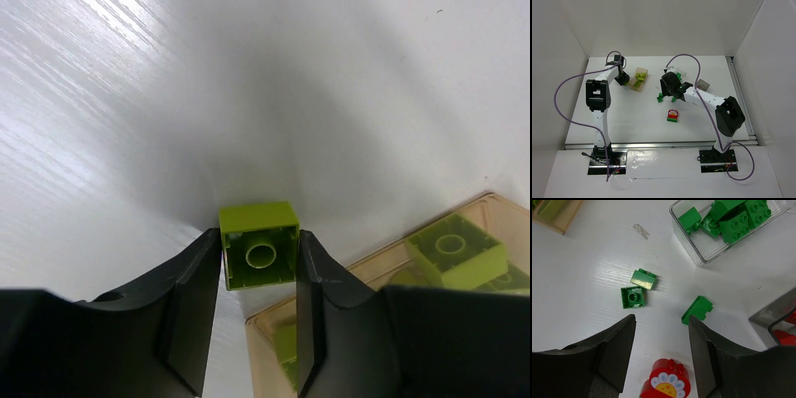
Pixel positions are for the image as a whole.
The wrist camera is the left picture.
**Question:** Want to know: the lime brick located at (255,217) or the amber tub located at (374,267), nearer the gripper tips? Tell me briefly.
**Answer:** closer: the lime brick

